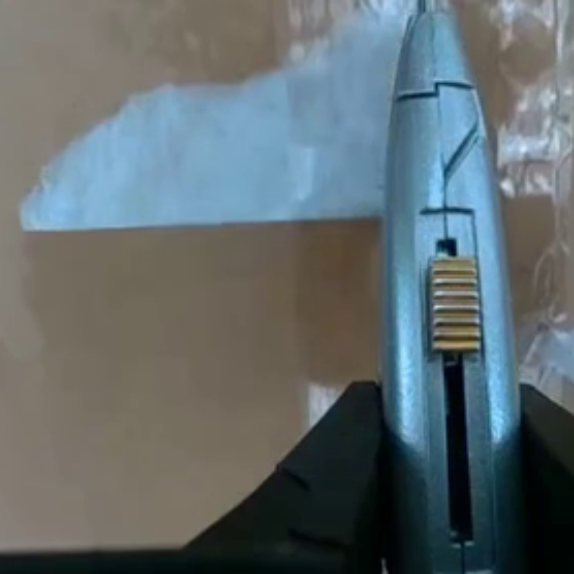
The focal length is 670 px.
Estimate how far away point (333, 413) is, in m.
0.091
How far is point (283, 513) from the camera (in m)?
0.065
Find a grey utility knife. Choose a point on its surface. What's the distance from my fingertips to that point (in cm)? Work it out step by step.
Where the fingertips would meet: at (446, 417), depth ~ 10.9 cm
Grey utility knife: at (436, 176), depth ~ 9.3 cm
Forward = object depth - fingertip depth = 9.3 - 10.9 = -1.6 cm
Right of the fingertips ~ -0.3 cm
Down from the fingertips ~ -3.6 cm
Total distance = sqrt(forward**2 + right**2 + down**2) = sqrt((-1.6)**2 + (-0.3)**2 + (-3.6)**2) = 4.0 cm
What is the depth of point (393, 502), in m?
0.084
